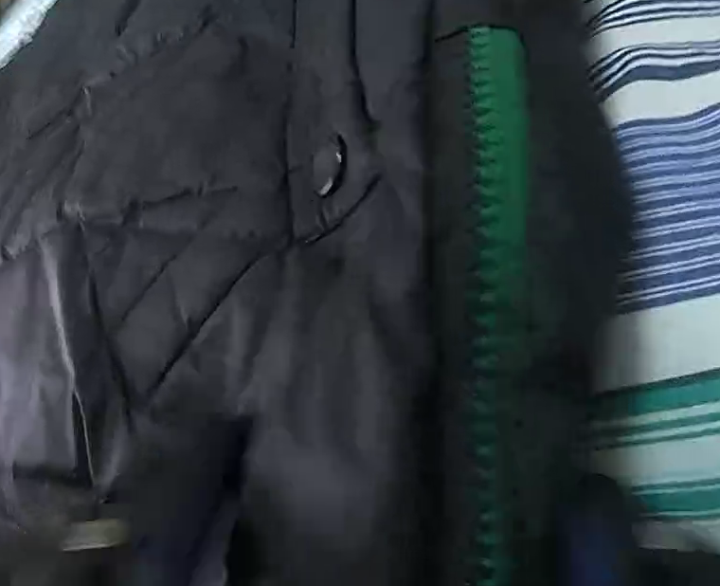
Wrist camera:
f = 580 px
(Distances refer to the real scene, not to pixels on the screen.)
What's the spatial distance between point <664, 155> and point <144, 248>?
around 0.141 meters
Say whether point <144, 248> is located less than 0.3 meters from the camera that shot this. Reply YES or NO.
YES
Guess how far point <664, 155> is from the lens.
around 0.136 meters
From point <652, 225>, how far is point <145, 539>?
around 0.127 meters
At what distance from the camera does point <113, 525> appear?
around 0.075 meters
What depth does the camera see point <625, 275> at?
around 0.128 meters
Find the distance between point <145, 539> and the camera.
around 0.073 meters
